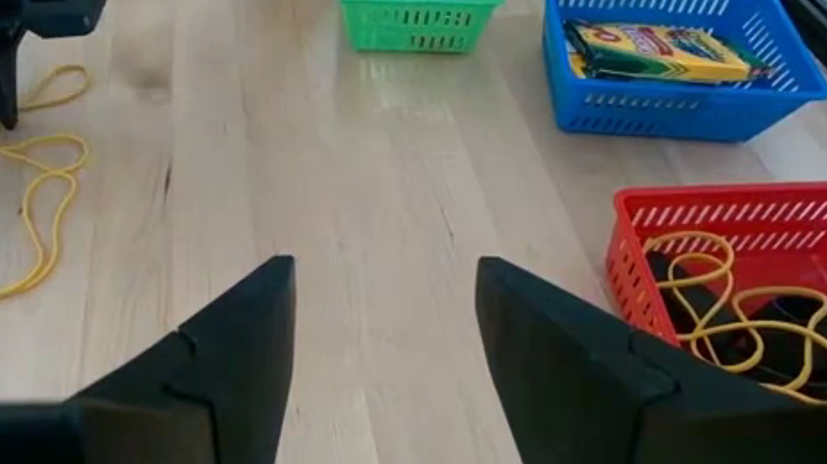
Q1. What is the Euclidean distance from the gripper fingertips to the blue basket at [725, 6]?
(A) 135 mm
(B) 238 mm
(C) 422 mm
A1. (C) 422 mm

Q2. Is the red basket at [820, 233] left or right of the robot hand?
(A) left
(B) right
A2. (B) right

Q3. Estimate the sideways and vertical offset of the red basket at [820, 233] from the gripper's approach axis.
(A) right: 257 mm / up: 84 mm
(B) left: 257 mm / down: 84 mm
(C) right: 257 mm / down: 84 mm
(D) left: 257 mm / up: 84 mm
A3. (C) right: 257 mm / down: 84 mm

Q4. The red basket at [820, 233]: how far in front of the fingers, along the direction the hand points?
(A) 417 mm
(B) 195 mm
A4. (B) 195 mm

